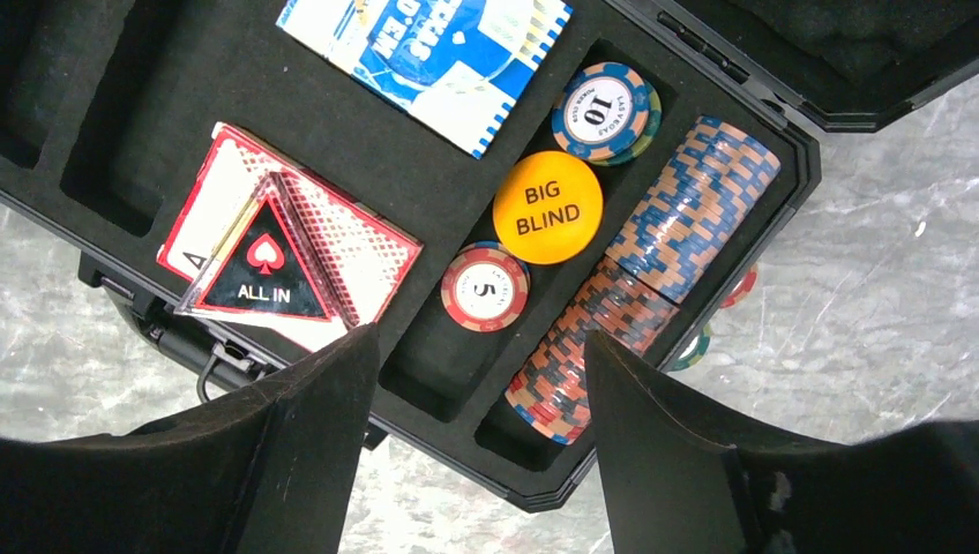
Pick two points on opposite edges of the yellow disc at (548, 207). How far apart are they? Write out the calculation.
Real span ≈ 4.8 cm
Edges: (523, 260), (574, 157)
Span in pixels = √((574 − 523)² + (260 − 157)²) = 115 px
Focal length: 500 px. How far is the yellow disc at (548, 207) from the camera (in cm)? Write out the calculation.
Depth = focal length × real span ÷ span in pixels = 500 × 4.8 ÷ 115 = 20.9 cm
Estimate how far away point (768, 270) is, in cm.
26.6
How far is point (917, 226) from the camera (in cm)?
26.0
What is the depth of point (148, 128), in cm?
22.4
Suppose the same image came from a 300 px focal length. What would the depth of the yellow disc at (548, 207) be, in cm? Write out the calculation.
Depth = focal length × real span ÷ span in pixels = 300 × 4.8 ÷ 115 = 12.5 cm
